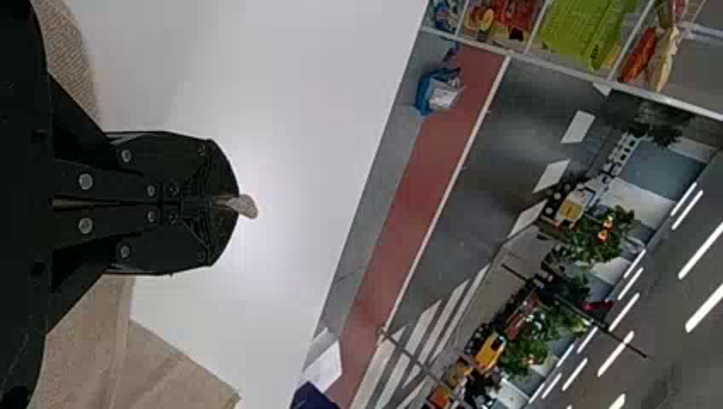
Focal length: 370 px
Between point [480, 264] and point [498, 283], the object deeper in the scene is point [498, 283].
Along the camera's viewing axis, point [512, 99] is 3.4 m out.
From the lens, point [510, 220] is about 5.9 m away.
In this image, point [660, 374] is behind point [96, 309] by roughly 4.6 m.
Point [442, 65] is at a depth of 2.1 m.
